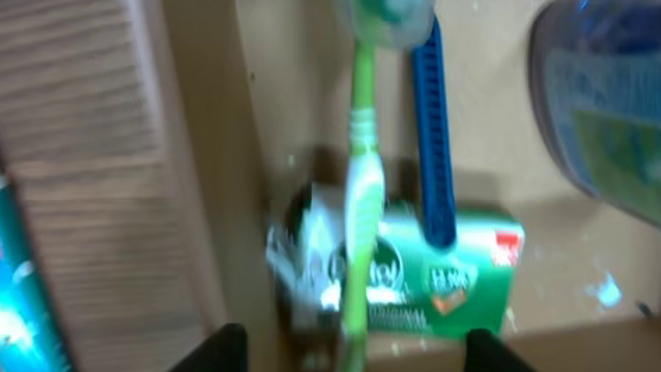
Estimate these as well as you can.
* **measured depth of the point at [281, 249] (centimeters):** 19
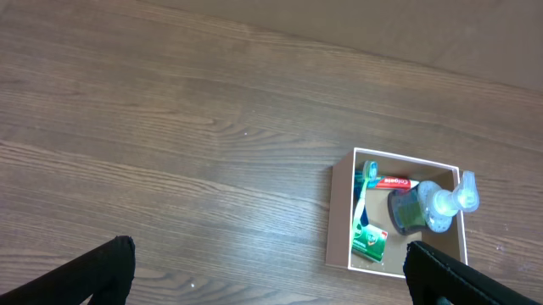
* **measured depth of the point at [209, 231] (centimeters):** 47
